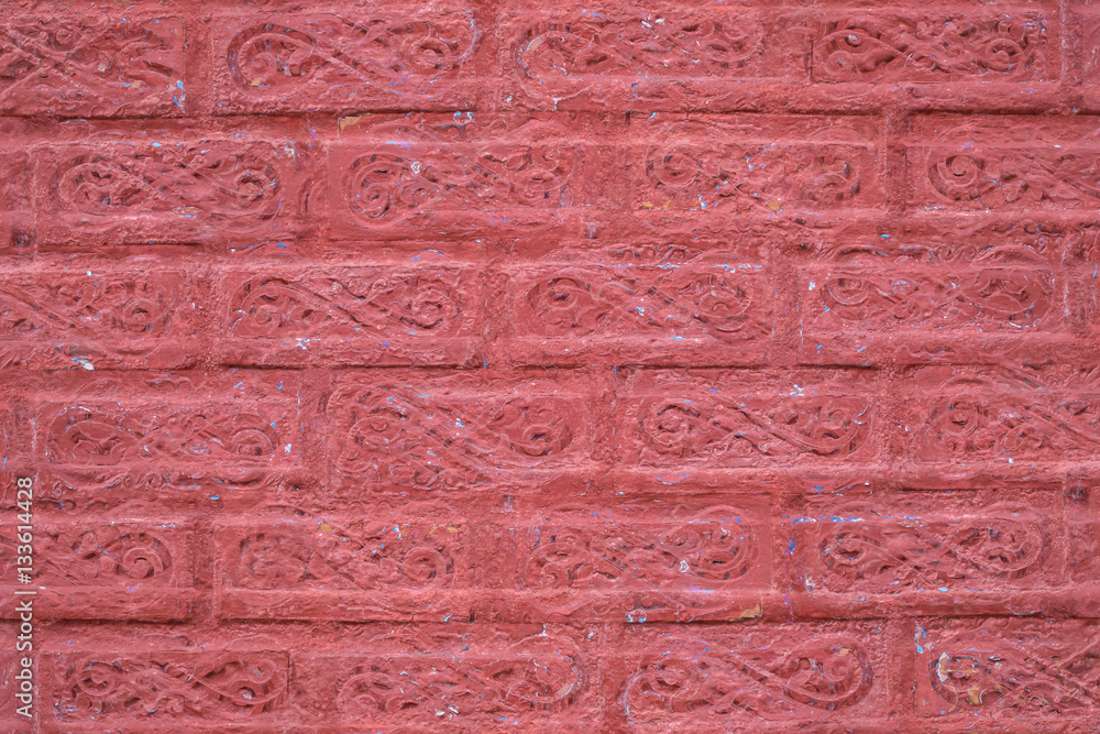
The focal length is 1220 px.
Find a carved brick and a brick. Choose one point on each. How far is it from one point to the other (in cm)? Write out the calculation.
Carved brick: at (924, 544), depth ≈ 95.5 cm
Brick: at (352, 61), depth ≈ 95.5 cm
Offset across the image ≈ 58.7 cm
Depth offset = 95.5 - 95.5 = 0.0 cm
Straight-line distance = √(offset across the image² + depth offset²) = √(58.7² + 0.0²) = 58.7 cm
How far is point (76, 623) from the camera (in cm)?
96.1
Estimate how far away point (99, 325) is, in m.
0.955
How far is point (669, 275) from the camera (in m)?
0.953
